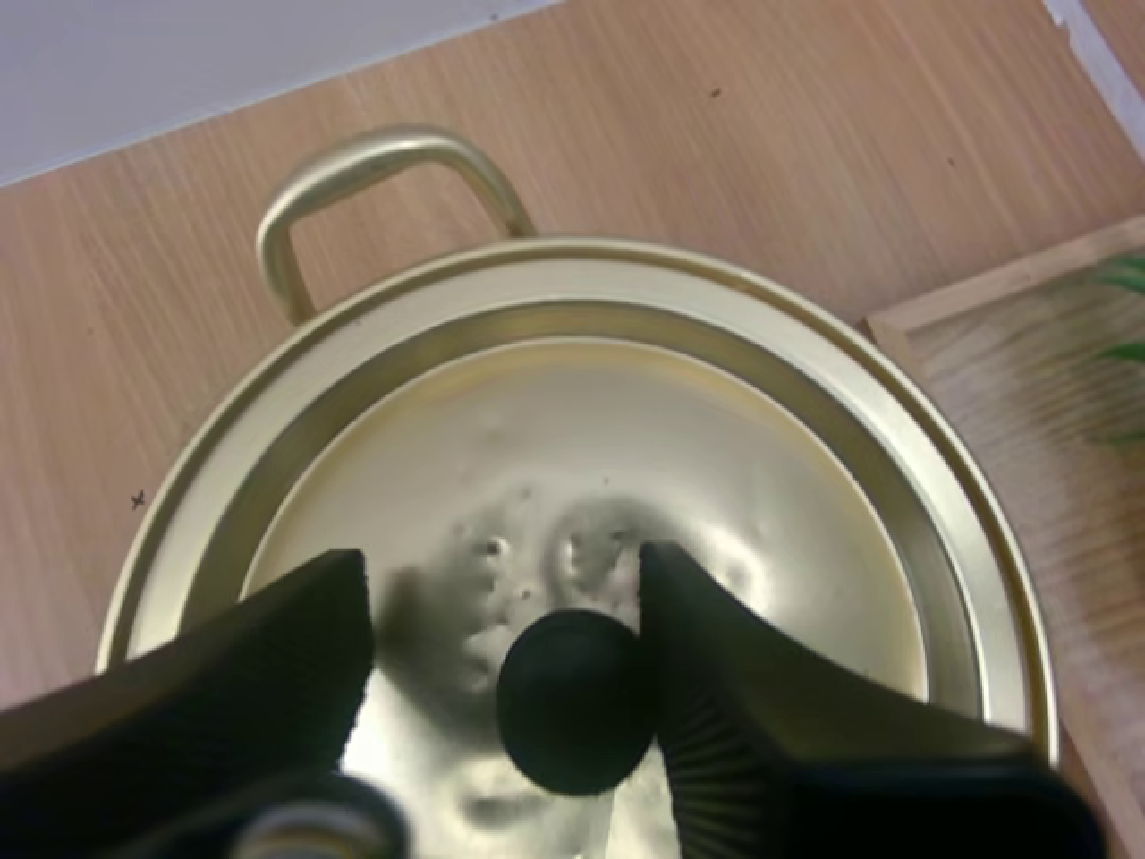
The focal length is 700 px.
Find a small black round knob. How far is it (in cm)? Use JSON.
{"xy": [573, 702], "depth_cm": 11.0}
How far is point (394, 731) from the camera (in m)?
0.12
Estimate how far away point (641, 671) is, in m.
0.11
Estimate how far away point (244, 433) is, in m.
0.13
